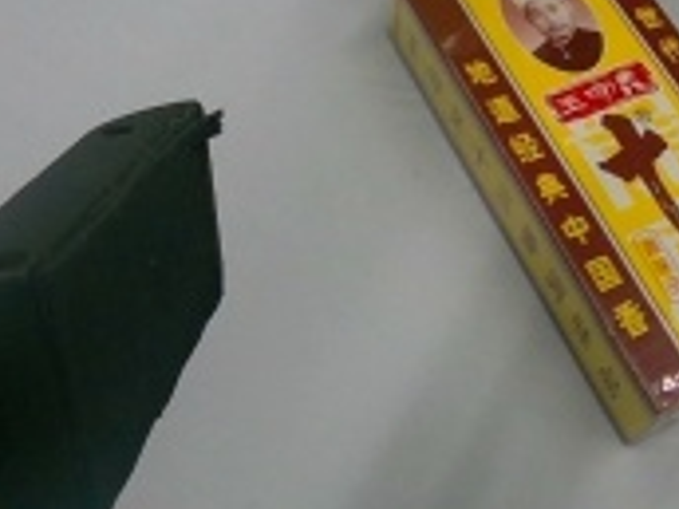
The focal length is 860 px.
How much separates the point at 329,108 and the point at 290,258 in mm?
42

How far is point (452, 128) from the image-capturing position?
0.664 feet

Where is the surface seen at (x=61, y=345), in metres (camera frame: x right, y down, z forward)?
(-0.023, 0.007, 0.077)

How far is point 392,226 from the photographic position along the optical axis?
0.652 feet

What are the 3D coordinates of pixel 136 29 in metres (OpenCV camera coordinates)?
(-0.050, -0.057, 0.222)

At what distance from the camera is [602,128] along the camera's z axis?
0.183 m

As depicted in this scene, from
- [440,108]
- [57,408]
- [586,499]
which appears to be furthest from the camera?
[440,108]

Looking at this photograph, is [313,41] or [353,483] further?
[313,41]

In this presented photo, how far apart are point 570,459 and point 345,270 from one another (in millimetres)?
63

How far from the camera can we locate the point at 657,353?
16.1 cm

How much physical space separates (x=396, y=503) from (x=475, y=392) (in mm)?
28

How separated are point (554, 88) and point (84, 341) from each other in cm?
13.7

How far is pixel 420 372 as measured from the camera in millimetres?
184

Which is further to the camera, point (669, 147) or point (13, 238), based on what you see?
point (669, 147)

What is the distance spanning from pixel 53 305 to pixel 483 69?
0.136 meters

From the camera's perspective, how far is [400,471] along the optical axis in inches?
6.87

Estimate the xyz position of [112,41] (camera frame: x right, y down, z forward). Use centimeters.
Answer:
(-5.5, -5.3, 22.1)

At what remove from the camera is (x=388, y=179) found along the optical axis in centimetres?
20.4

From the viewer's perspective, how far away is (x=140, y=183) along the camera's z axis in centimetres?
8.9

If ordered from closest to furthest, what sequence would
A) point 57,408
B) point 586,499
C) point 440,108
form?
point 57,408, point 586,499, point 440,108

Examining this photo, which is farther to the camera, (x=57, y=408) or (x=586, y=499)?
(x=586, y=499)

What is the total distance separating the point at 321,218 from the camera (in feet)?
0.654

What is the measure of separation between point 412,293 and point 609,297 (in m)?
0.045
